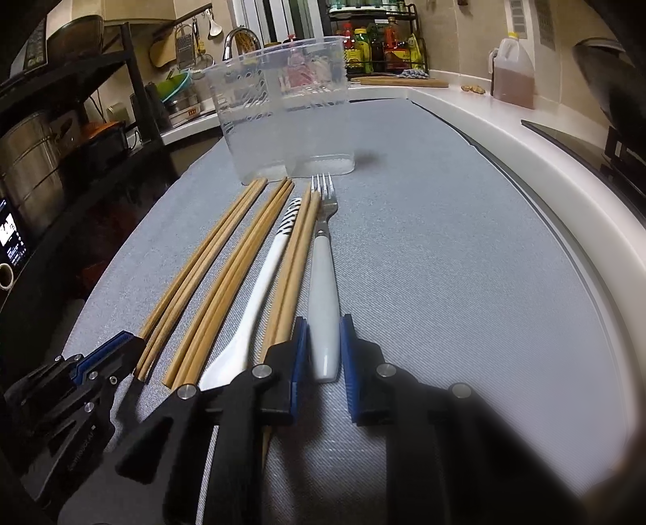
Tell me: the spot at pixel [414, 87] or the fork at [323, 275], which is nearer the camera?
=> The fork at [323, 275]
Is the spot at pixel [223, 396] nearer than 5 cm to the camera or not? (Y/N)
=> N
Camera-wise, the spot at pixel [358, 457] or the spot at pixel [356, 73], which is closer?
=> The spot at pixel [358, 457]
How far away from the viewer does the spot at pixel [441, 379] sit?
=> Approx. 10 cm
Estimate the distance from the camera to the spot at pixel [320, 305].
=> Approx. 14 cm
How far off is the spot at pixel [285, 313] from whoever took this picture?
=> Approx. 14 cm
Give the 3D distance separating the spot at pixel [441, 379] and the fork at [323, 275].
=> Approx. 9 cm
